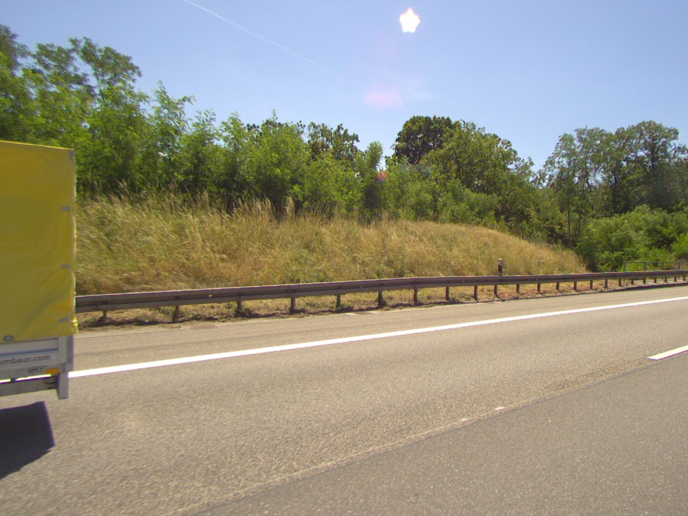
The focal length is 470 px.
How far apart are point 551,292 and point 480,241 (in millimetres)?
4059

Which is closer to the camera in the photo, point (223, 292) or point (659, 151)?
point (223, 292)

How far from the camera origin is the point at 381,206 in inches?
813

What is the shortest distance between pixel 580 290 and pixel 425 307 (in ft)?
30.2

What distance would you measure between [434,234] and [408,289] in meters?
5.07

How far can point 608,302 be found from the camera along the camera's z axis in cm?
1434

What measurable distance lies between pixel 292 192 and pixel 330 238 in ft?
7.76

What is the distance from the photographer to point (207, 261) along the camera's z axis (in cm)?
1287

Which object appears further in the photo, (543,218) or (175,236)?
(543,218)

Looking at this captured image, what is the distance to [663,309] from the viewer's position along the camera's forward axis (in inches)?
490

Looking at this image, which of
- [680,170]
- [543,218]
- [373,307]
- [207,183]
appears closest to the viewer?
[373,307]

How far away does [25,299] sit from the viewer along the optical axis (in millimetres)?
3747

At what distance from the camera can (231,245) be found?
13.9m

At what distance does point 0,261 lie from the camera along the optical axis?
3.67m

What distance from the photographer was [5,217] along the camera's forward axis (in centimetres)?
368

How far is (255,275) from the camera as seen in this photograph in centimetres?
1311

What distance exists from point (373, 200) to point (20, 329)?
17.5m

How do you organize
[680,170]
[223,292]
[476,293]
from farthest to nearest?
[680,170], [476,293], [223,292]

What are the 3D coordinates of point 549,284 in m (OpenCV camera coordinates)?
(8.49, 1.04, 18.95)

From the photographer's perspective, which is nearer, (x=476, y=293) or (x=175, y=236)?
(x=175, y=236)

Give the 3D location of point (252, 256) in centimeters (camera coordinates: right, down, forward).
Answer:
(-270, -4, 1412)

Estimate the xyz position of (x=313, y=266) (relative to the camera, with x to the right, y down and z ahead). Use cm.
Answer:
(-91, 24, 1443)

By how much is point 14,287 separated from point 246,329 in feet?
18.6
